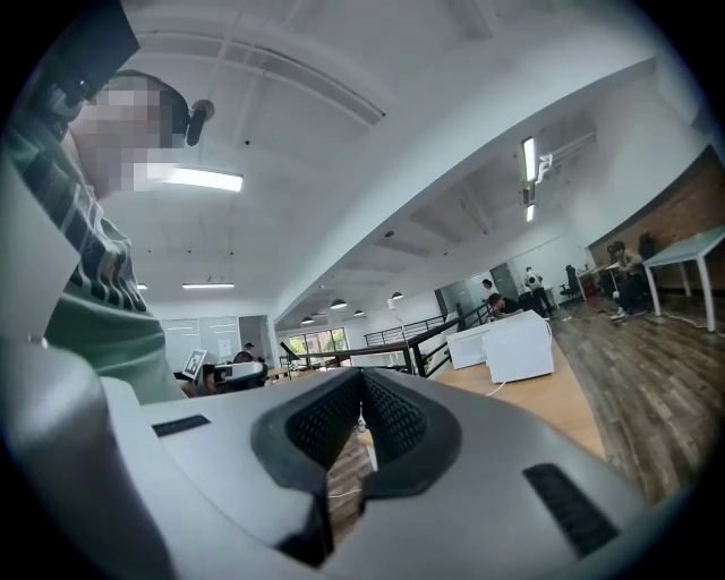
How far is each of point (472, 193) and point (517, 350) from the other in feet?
13.934

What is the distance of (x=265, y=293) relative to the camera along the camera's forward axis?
5122mm

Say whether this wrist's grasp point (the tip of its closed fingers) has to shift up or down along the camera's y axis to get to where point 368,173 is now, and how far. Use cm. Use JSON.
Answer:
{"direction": "up", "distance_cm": 139.5}

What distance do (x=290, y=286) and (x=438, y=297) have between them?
19.658 feet

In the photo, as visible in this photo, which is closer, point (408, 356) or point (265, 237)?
point (408, 356)

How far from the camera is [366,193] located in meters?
1.829

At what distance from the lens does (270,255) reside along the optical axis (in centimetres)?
436.0

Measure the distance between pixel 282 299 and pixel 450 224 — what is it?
5465 mm

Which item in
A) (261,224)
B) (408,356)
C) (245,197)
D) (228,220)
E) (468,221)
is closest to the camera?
(408,356)

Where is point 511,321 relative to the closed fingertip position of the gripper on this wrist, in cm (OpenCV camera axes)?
(89.1, 15.0, 73.1)

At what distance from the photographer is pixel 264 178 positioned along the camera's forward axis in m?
2.204

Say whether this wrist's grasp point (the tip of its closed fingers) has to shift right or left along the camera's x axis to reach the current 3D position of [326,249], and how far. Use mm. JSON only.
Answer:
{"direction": "left", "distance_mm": 564}

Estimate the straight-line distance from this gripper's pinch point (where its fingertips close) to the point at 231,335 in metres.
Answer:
5.710

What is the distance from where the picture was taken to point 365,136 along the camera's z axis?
179.9 cm

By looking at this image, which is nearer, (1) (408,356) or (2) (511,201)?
(1) (408,356)

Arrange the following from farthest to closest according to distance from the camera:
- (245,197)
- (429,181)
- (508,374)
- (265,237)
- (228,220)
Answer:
(265,237), (228,220), (245,197), (429,181), (508,374)

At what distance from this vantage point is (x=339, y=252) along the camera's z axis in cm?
221.1

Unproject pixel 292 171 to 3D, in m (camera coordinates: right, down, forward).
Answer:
(-1.125, -1.811, 2.255)

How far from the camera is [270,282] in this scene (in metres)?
5.272

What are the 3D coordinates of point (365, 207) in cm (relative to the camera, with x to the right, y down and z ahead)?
(0.5, -90.8, 184.2)

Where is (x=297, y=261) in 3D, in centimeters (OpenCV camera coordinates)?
(-145.4, -56.9, 351.7)

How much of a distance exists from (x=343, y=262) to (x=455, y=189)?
304.3 centimetres

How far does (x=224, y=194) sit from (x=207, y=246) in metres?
1.781

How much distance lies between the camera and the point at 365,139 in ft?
5.918

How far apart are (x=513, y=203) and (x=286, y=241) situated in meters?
6.650

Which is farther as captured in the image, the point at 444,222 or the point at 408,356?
the point at 444,222

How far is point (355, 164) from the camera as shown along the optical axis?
198.4cm
